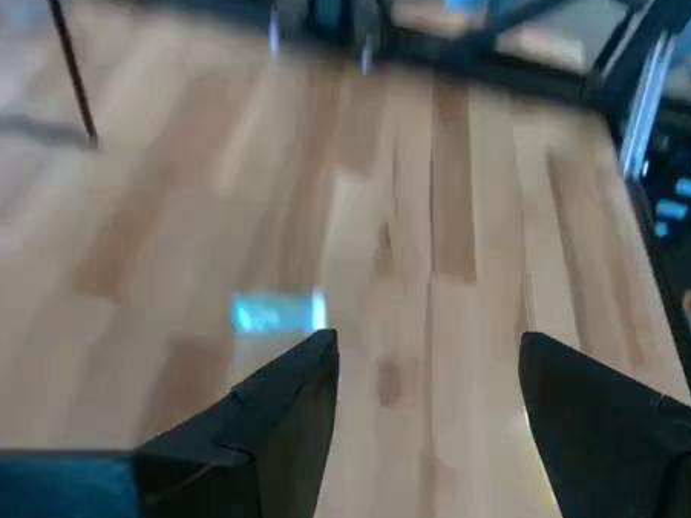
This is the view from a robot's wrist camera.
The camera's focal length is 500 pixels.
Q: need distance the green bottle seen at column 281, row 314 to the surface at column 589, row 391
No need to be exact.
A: 31 cm
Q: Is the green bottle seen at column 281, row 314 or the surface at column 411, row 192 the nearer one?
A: the green bottle seen at column 281, row 314
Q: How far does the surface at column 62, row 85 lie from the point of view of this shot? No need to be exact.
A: 48 cm
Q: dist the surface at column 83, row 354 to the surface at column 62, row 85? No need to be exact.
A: 28 cm
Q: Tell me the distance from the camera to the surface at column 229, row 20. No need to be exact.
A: 59 cm
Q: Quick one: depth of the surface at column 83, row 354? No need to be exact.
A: 33 cm
